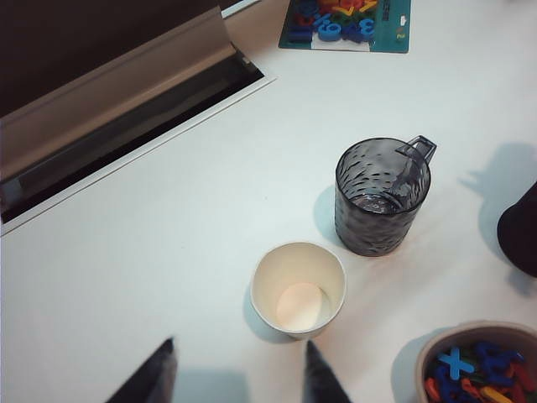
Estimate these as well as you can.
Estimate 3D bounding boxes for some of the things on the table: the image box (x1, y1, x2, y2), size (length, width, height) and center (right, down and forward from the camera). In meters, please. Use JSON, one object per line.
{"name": "white cup", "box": [250, 243, 347, 339], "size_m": [0.071, 0.068, 0.080], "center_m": [0.028, 0.083, 0.333]}
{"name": "gray transparent mug", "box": [335, 136, 436, 256], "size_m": [0.094, 0.077, 0.098], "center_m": [0.103, -0.005, 0.360]}

